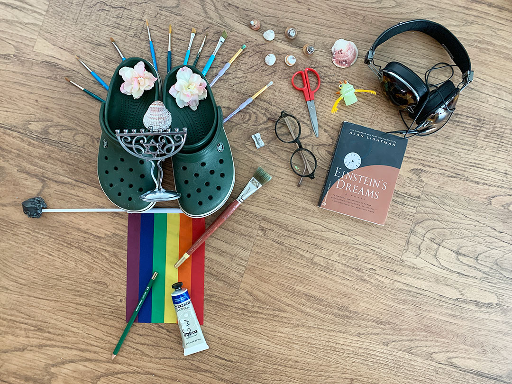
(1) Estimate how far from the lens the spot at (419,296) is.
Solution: The camera is 78.4 centimetres from the spot at (419,296).
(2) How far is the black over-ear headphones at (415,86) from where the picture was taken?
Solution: 71.3 centimetres from the camera.
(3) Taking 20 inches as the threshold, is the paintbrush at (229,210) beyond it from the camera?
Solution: yes
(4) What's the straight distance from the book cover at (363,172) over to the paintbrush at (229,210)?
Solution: I get 25.8 centimetres.
